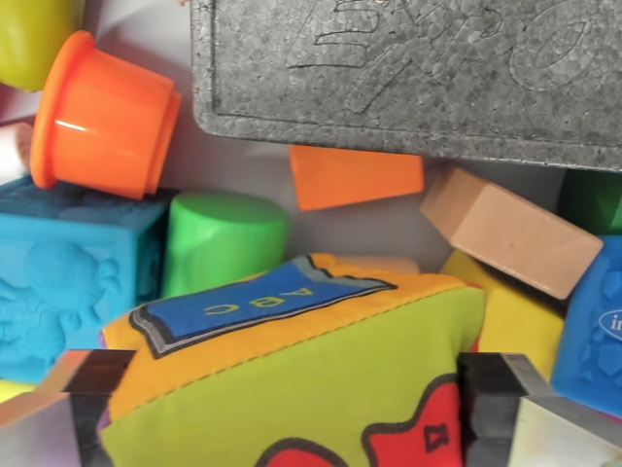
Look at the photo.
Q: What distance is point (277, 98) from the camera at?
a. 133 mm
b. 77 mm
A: a
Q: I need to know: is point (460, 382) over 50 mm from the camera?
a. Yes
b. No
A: a
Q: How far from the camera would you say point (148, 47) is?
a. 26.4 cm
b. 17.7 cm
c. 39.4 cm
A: b
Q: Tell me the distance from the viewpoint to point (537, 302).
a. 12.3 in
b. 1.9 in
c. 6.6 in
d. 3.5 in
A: c
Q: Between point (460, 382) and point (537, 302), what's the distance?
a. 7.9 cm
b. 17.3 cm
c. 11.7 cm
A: a
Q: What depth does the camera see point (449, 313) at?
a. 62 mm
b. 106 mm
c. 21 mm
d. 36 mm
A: b
